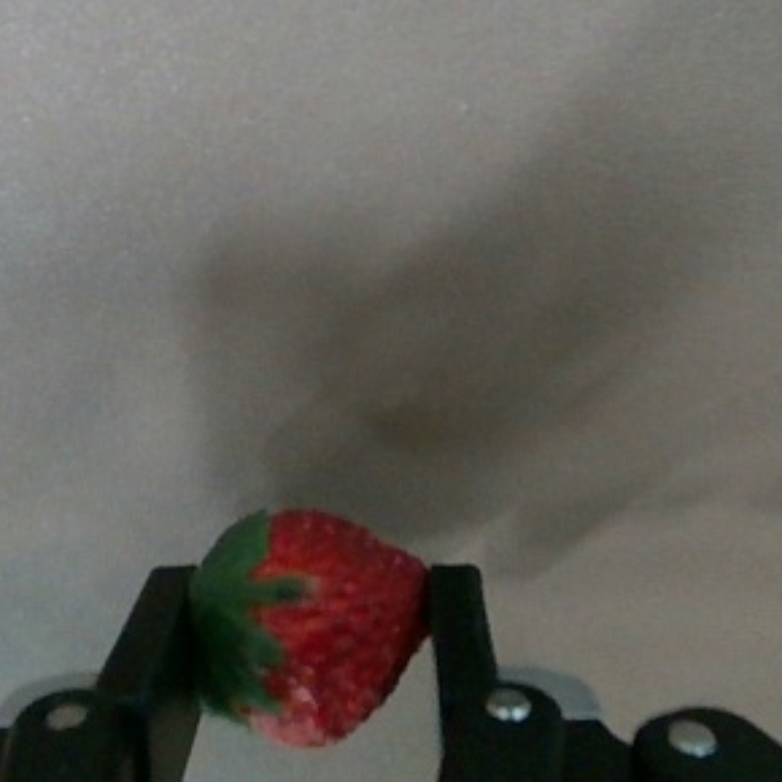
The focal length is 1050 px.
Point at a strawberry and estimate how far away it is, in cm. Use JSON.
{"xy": [308, 608], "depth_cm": 13.7}
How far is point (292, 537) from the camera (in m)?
0.14
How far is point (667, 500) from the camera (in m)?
0.17
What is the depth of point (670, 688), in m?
0.18
